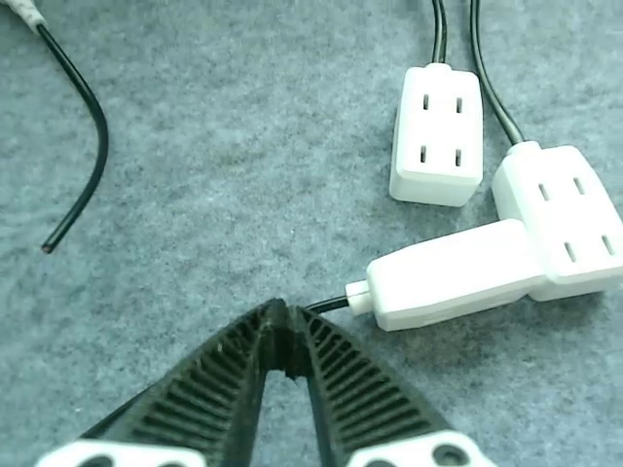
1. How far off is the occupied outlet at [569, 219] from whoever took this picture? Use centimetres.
13.7cm
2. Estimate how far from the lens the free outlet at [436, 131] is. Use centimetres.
15.4cm
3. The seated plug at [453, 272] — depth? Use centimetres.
12.9cm
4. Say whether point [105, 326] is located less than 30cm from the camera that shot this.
yep
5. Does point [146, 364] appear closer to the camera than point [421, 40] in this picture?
yep
